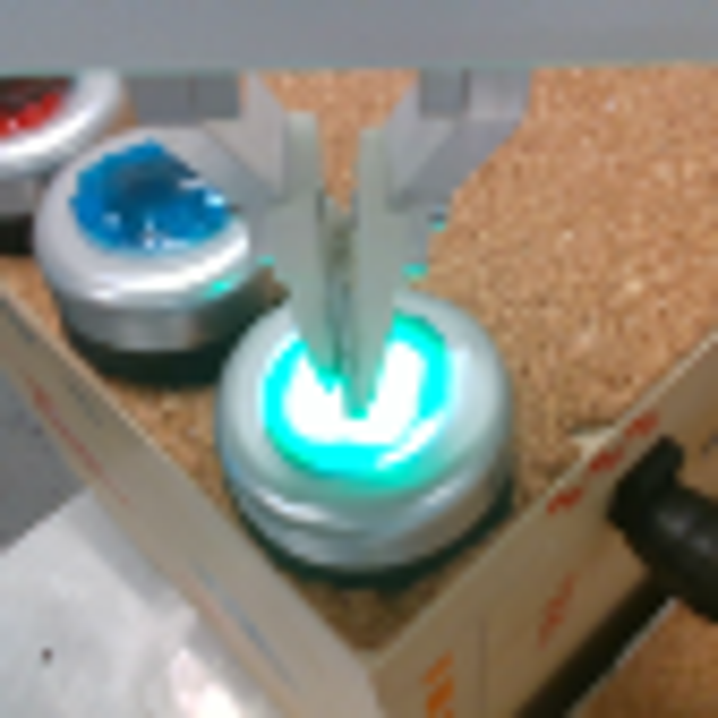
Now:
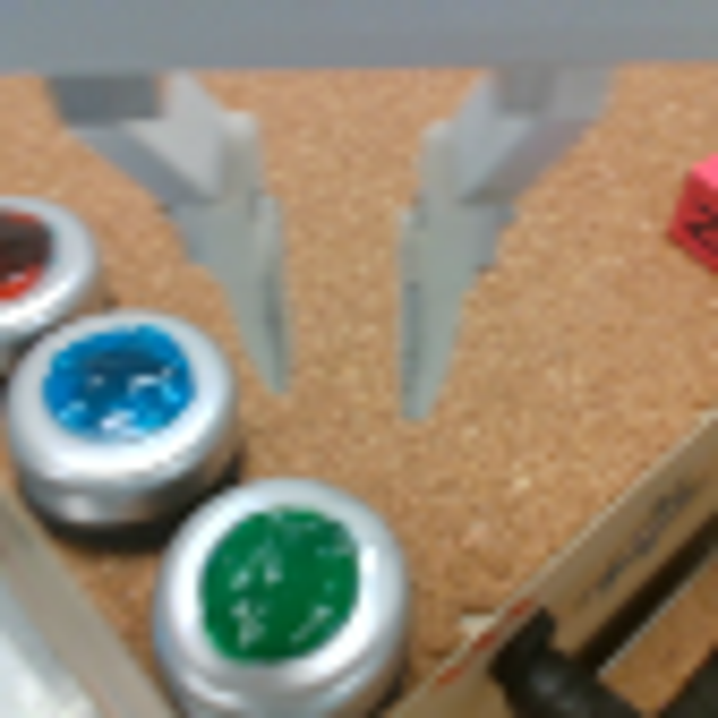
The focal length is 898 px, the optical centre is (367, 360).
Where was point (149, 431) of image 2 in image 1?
[194, 243]
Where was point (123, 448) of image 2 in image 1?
[170, 260]
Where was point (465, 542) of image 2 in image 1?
[572, 354]
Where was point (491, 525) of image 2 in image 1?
[600, 333]
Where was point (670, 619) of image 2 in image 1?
out of view
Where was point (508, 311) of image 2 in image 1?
[602, 107]
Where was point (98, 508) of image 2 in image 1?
[147, 334]
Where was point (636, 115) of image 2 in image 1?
out of view
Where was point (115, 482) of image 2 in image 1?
[161, 300]
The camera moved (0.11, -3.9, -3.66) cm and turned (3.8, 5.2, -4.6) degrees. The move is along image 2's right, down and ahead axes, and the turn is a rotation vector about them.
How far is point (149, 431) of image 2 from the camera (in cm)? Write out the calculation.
Same point in image 1: (194, 243)
Lens distortion: small
With the camera's turn undone = (194, 243) rotated by (-3.8, -5.2, 4.6) degrees = (117, 284)
Parallax in y = 284 - 431 = -147 px
Pixels from centre = 284 - 360 = -76 px
Depth = (focal length * move down - pixels from centre * move ahead) / parallax = (898 * (-3.9) - (-76) * (-3.66)) / (-147) = (-3502.2 - 278.16) / (-147) = -3780.36 / (-147) = 25.7 cm
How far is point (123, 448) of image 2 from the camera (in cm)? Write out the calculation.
Same point in image 1: (170, 260)
Lens distortion: small
With the camera's turn undone = (170, 260) rotated by (-3.8, -5.2, 4.6) degrees = (91, 299)
Parallax in y = 299 - 448 = -149 px
Pixels from centre = 299 - 360 = -61 px
Depth = (focal length * move down - pixels from centre * move ahead) / parallax = (898 * (-3.9) - (-61) * (-3.66)) / (-149) = (-3502.2 - 223.26) / (-149) = -3725.46 / (-149) = 25.0 cm
